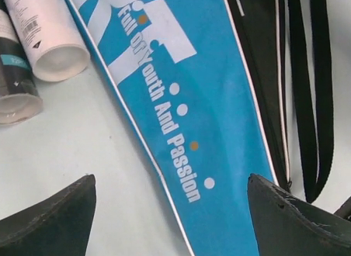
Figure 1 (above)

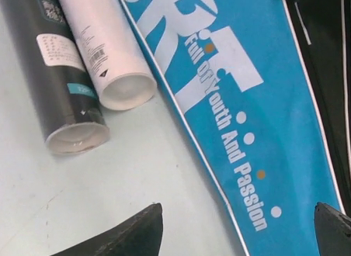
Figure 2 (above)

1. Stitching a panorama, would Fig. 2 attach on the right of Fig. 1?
no
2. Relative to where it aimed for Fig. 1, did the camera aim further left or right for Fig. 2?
left
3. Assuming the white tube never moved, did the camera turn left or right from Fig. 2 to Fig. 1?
right
